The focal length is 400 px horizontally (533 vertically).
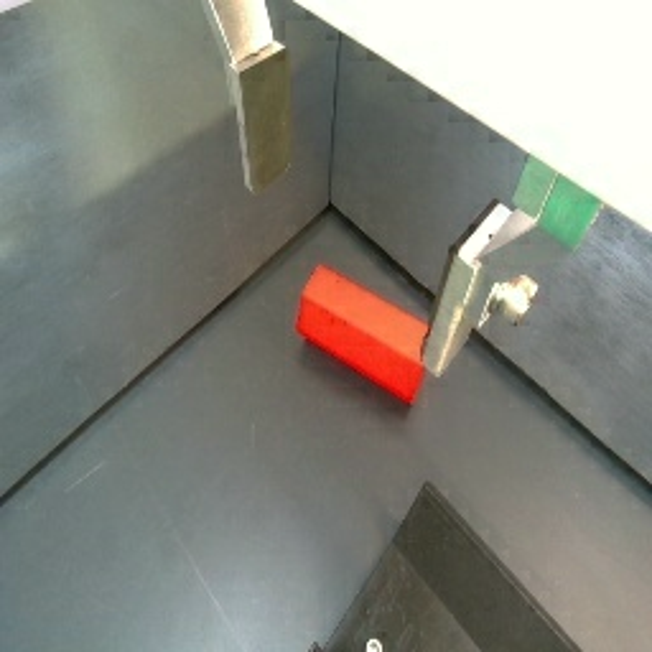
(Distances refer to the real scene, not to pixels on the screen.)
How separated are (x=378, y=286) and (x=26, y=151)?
283 mm

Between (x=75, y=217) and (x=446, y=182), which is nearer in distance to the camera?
(x=75, y=217)

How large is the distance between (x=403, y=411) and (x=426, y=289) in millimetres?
98

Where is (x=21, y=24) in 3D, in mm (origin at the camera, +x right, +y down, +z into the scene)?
(-202, -156, 270)

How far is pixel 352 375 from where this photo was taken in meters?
0.33

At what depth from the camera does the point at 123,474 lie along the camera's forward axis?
0.959ft

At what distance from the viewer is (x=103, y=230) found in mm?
302

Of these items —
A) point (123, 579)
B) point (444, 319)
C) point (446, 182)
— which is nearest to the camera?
point (444, 319)

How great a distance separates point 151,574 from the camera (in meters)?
0.26

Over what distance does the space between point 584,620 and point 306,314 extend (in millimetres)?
237

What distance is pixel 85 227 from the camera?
0.30m

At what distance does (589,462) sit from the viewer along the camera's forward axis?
0.960 feet

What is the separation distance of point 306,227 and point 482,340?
184 mm

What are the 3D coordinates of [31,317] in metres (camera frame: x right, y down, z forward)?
(-0.205, -0.006, 0.283)

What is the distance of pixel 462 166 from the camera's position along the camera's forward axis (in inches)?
13.35

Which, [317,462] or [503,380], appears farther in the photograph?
[503,380]

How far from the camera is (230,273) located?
35.6 centimetres

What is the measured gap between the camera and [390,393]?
0.32 m

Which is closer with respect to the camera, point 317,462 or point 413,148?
point 317,462

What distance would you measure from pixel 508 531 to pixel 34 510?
33.3cm

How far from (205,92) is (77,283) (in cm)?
15.4

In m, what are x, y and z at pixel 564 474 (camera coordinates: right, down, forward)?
(0.180, 0.080, 0.289)

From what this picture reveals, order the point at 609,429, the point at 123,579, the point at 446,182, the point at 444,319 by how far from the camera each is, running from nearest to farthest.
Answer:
the point at 444,319 → the point at 123,579 → the point at 609,429 → the point at 446,182
